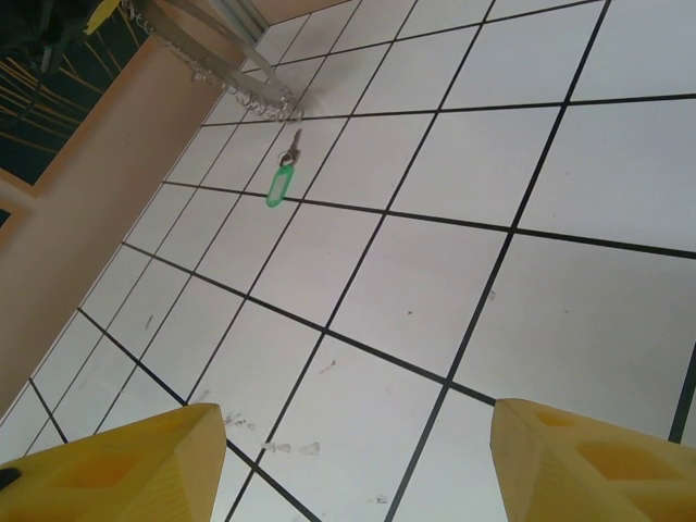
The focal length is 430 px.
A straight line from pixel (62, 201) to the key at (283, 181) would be 34.0 centimeters long.
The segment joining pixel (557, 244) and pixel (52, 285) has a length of 60.5 centimeters.
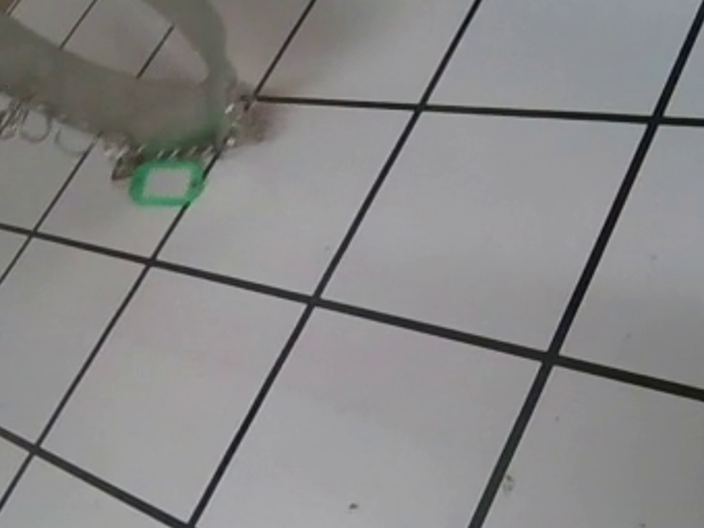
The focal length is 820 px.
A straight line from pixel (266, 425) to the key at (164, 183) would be 16.2 centimeters long.
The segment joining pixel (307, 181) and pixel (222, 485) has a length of 14.2 centimeters.
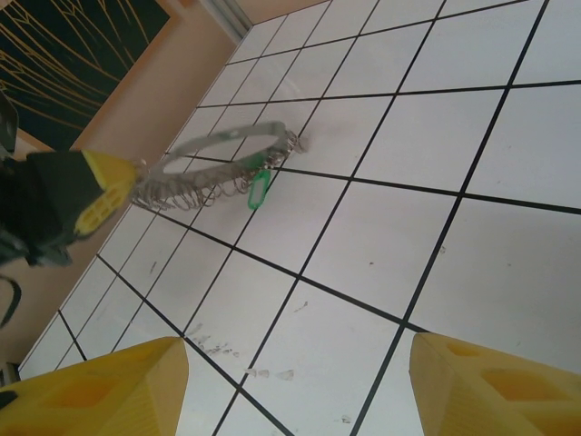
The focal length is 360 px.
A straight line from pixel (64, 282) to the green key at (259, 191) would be 41.9 centimeters long.
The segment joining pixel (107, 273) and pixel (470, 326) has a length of 48.4 centimeters.
